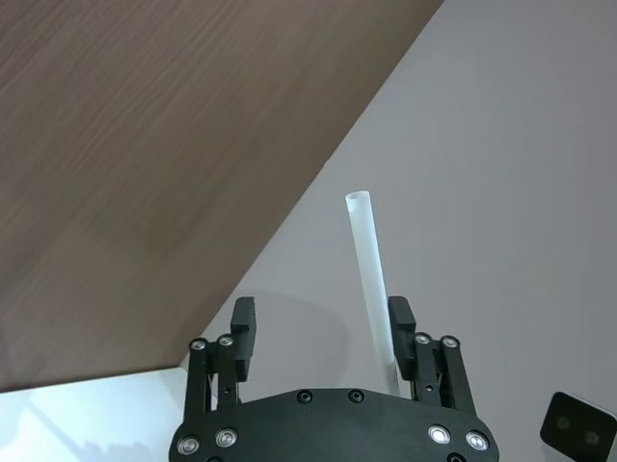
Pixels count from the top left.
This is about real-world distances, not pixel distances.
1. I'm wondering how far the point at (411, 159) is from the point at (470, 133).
~3.9 inches.
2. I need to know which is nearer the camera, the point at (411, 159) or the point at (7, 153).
The point at (7, 153).
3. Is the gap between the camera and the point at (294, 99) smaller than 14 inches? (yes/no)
No.
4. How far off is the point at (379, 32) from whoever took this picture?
~22.9 inches.
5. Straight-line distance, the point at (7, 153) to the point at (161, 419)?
~18.6 inches.
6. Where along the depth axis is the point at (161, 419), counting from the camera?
~22.9 inches.
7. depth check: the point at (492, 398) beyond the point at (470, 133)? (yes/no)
No.
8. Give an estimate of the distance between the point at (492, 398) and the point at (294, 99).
~19.4 inches.
